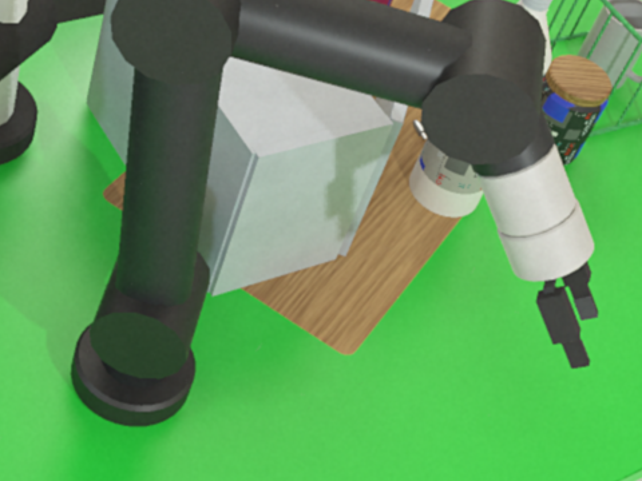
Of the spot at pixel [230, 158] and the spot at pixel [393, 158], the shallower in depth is the spot at pixel [230, 158].
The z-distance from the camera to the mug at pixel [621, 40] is 1.88 m.
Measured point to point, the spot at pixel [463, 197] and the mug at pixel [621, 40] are 0.38 m apart.
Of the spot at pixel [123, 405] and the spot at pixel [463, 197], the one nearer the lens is the spot at pixel [123, 405].
